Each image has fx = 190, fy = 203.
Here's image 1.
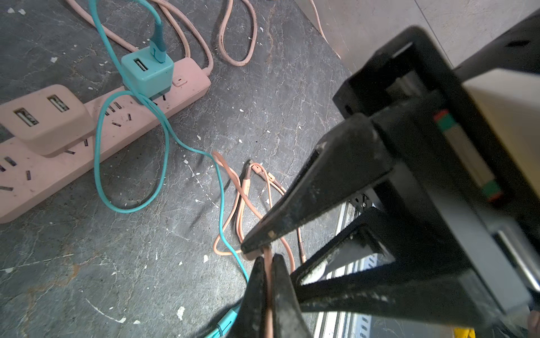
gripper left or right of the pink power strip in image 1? right
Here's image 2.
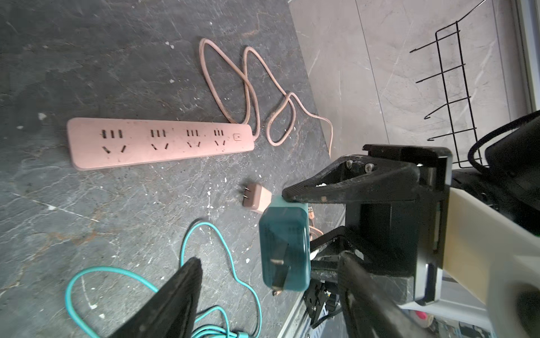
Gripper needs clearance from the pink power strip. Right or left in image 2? right
